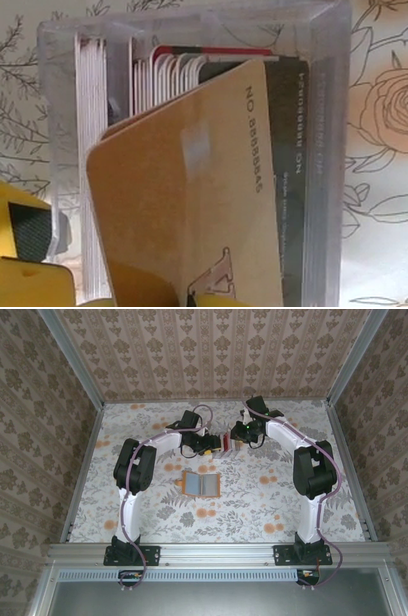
How far does the spot at (397, 256) lie from the point of view of this shot, in cm? Reply in plain English.
The estimated depth of the spot at (397, 256) from the camera is 16.5 centimeters.
How far does the spot at (41, 47) lie from the point of view of this shot, in cm? Reply in plain English.
The estimated depth of the spot at (41, 47) from the camera is 21.3 centimeters.
How far does the spot at (273, 32) lie from the point of view of this shot, in cm? Reply in plain English.
The estimated depth of the spot at (273, 32) from the camera is 16.9 centimeters.
How far does the tan card seen at (185, 207) lie from the point of view of this shot, in cm? Reply in plain English.
The estimated depth of the tan card seen at (185, 207) from the camera is 9.8 centimeters.
How far does the spot at (22, 233) lie from the point of view of this shot, in cm? Reply in plain English.
The estimated depth of the spot at (22, 233) from the camera is 18.3 centimeters.
How far does the spot at (351, 94) lie from the point of view of this shot, in cm? Reply in plain English.
The estimated depth of the spot at (351, 94) from the camera is 16.2 centimeters.
